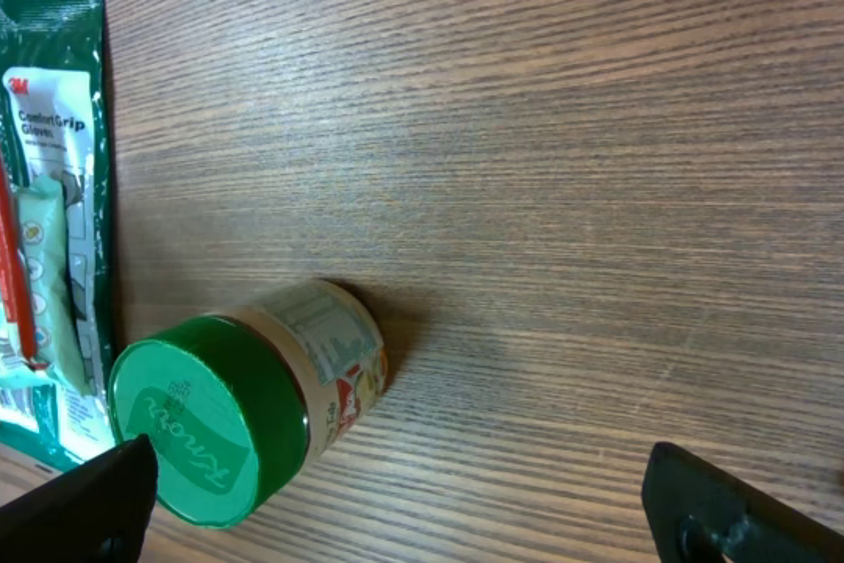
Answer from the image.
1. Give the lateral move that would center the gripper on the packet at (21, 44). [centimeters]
left 20.2
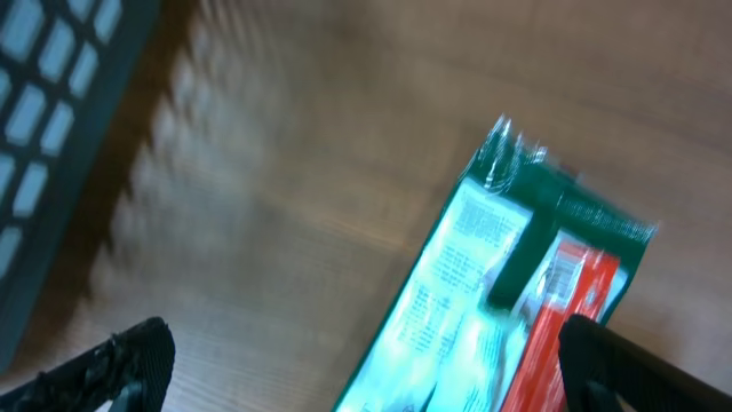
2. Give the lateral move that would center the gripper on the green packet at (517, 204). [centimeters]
right 10.0
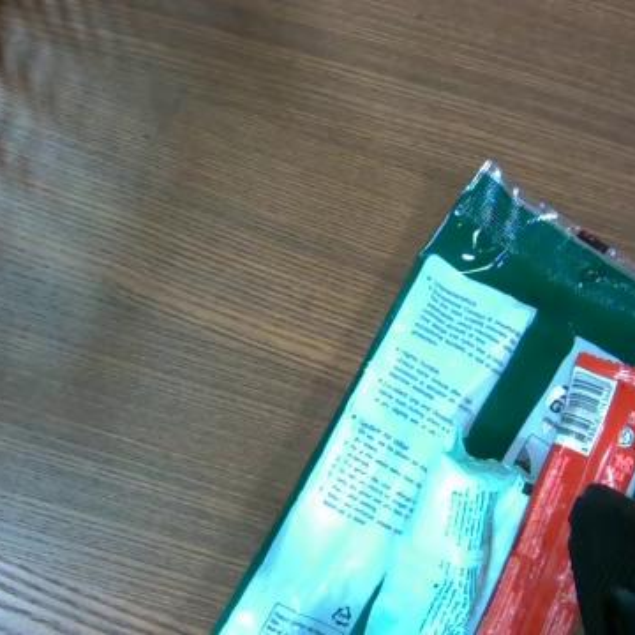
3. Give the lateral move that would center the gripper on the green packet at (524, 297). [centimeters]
right 10.7
